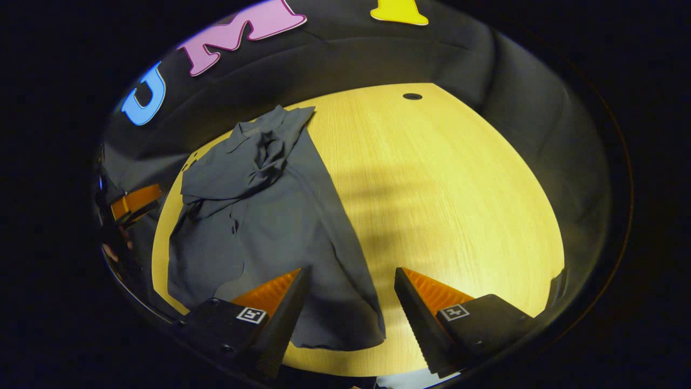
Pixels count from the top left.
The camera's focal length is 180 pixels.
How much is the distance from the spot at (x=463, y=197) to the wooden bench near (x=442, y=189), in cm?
3.4cm.
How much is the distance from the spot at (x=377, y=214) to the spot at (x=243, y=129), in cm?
52.4cm.
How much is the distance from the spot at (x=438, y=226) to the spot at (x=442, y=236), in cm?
1.6cm.
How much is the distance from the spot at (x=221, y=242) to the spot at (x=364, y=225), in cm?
25.0cm.
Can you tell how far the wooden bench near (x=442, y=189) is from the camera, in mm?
213mm.
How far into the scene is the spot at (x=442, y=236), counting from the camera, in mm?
180mm.
